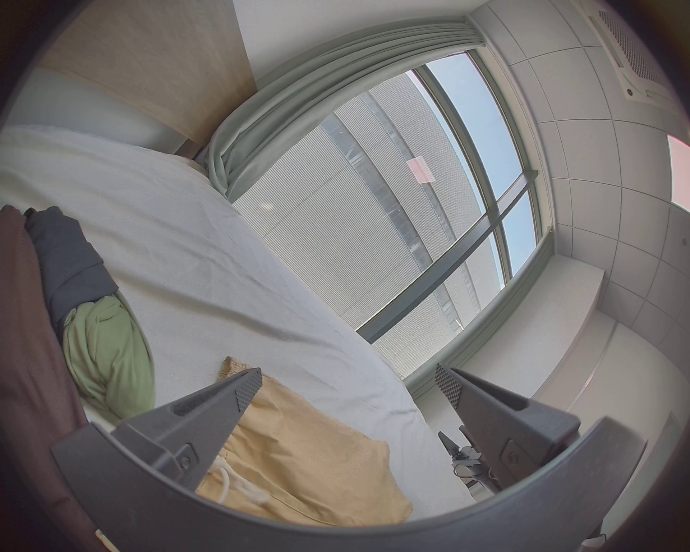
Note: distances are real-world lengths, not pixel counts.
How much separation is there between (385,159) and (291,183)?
0.61 meters

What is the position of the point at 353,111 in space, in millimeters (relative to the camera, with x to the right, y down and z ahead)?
(56, -1008, 904)

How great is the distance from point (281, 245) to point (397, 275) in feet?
2.81

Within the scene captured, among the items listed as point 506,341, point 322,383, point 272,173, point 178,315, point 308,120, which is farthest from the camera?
point 506,341

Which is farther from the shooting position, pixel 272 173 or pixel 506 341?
pixel 506 341

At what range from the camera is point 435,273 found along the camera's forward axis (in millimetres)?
1375

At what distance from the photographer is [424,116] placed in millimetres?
1009

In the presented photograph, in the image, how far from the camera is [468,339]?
152.0 centimetres

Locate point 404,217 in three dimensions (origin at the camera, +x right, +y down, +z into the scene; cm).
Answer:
(42.4, -41.2, 123.6)

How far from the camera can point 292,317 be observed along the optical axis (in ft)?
1.93

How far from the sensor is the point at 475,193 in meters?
1.33

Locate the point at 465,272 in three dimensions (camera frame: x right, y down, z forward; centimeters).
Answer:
(103.9, -2.5, 142.4)

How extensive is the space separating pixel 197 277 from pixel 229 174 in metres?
0.73

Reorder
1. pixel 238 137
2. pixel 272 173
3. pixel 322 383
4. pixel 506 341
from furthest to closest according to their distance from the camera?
pixel 506 341, pixel 272 173, pixel 238 137, pixel 322 383

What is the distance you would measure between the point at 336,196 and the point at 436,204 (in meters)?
0.77

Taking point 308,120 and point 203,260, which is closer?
point 203,260

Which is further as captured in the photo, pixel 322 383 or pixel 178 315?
pixel 322 383

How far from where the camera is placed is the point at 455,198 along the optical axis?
4.229ft

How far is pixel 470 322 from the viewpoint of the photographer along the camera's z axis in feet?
5.17

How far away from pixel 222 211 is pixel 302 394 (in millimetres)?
739

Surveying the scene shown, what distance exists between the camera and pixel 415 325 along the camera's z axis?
1.45 meters

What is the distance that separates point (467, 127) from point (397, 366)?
2166mm

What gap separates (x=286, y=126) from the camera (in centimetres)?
72.6
